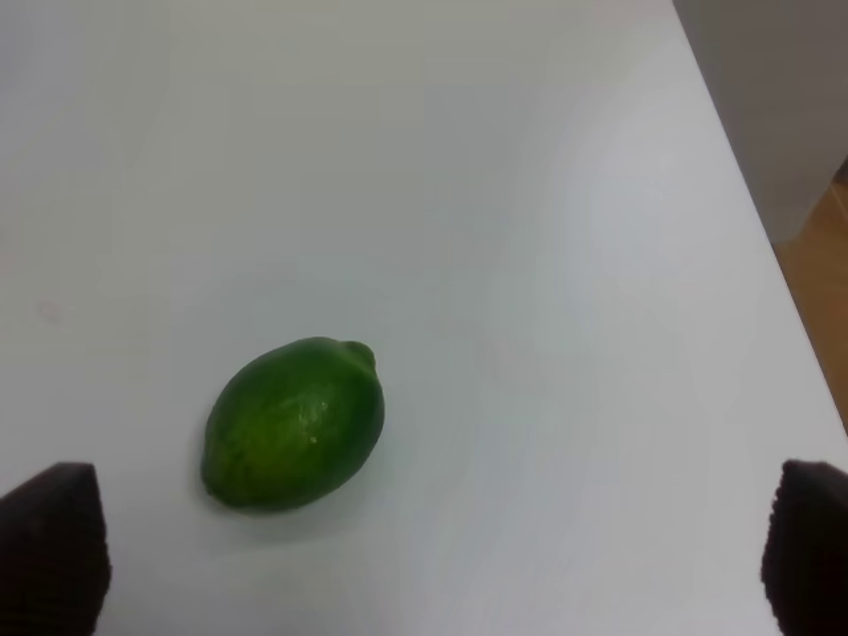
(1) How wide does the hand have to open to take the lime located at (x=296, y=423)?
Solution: The lime located at (x=296, y=423) is roughly 7.6 centimeters across.
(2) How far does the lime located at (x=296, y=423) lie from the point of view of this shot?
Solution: The range from the camera to the lime located at (x=296, y=423) is 33.5 centimeters.
